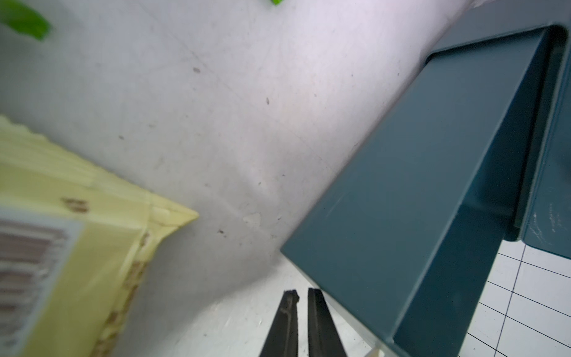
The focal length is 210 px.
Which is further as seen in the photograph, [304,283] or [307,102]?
[304,283]

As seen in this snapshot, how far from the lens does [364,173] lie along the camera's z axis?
11.0 centimetres

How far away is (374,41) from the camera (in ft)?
0.396

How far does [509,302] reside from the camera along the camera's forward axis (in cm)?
49.3

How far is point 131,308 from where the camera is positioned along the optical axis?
0.229 feet

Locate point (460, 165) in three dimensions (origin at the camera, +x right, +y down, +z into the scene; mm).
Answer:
(74, -5, 85)

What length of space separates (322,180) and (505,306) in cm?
72.2

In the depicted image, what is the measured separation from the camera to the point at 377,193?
0.096 m

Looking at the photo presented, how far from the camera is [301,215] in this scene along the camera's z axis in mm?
111

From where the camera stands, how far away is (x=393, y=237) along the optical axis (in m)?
0.079

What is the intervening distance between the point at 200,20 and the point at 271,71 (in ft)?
0.093

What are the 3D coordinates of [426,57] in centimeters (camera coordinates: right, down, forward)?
(11.2, -9.0, 16.0)

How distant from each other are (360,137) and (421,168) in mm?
44

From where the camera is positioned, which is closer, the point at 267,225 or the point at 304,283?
the point at 267,225

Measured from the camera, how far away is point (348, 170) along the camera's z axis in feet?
0.391

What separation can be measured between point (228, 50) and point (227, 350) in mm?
119

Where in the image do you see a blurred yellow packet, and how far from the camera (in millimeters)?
(71,234), 47 millimeters
